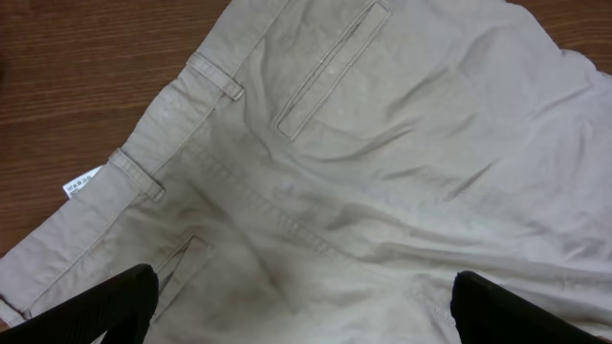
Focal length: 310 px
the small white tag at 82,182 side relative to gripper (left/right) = Left.
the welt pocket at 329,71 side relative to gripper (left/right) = Right.
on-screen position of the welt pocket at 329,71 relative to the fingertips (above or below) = Above.
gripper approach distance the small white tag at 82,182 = 16.0 centimetres.
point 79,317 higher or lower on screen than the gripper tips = Lower.
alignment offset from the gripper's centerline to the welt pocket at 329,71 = Right by 2.1 centimetres / up by 3.1 centimetres.
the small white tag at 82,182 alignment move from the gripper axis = Left by 19.0 centimetres / down by 4.9 centimetres.
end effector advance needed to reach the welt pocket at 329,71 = 23.0 centimetres.
